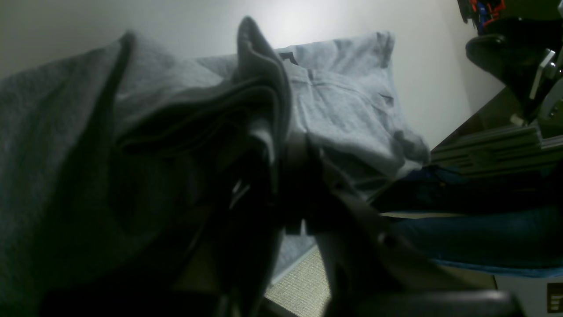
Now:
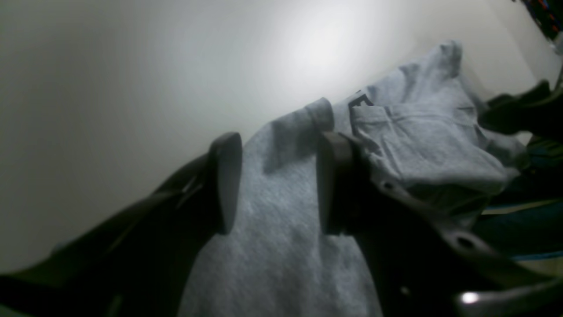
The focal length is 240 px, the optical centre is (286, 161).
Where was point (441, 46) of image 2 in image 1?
[377, 34]
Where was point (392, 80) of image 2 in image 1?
[322, 48]
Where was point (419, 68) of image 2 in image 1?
[351, 45]
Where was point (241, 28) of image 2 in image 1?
out of view
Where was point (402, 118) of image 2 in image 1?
[322, 84]
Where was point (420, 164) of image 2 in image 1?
[327, 127]
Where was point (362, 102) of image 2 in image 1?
[287, 59]
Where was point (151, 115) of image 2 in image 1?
out of view
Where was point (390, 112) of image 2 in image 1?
[312, 76]
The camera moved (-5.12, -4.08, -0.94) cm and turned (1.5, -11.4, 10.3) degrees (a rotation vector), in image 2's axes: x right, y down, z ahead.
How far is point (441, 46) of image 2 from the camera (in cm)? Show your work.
Same point in image 1: (377, 34)
Lens distortion: small
Without the rotation = (377, 34) rotated by (-1.5, 11.4, -10.3) degrees = (408, 11)
Disparity in y = 11 - 46 = -35 px
Pixels from centre = 11 - 161 = -150 px
Depth = (focal length * move down - pixels from centre * move ahead) / disparity = (240 * (-4.08) - (-150) * (-0.94)) / (-35) = (-979.2 - 141) / (-35) = -1120.2 / (-35) = 32.0 cm
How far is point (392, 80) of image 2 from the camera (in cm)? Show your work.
Same point in image 1: (322, 48)
Lens distortion: small
Without the rotation = (322, 48) rotated by (-1.5, 11.4, -10.3) degrees = (351, 42)
Disparity in x = 351 - 392 = -41 px
Pixels from centre = 351 - 286 = 65 px
Depth = (focal length * move right - pixels from centre * move ahead) / disparity = (240 * (-5.12) - 65 * (-0.94)) / (-41) = (-1228.8 - (-61.1)) / (-41) = -1167.7 / (-41) = 28.5 cm
